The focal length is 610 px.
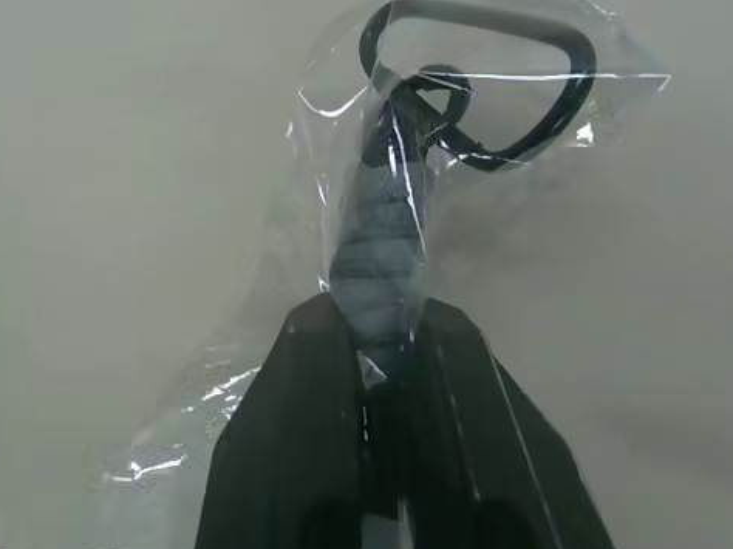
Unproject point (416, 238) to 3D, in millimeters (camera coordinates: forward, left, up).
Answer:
(89, -7, 5)

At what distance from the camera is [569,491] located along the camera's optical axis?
0.063 m

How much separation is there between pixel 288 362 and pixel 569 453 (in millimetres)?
33

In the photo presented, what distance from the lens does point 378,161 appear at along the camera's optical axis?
89 mm

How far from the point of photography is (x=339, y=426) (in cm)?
6.5

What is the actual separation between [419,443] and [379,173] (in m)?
0.038

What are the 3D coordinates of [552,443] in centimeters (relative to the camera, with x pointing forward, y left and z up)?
(6.8, -2.0, -1.8)

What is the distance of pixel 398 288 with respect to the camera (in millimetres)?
87

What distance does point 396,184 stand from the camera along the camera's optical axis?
0.291ft

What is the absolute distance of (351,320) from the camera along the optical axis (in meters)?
0.083

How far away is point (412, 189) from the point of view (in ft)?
0.293

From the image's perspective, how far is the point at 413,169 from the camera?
0.090 meters
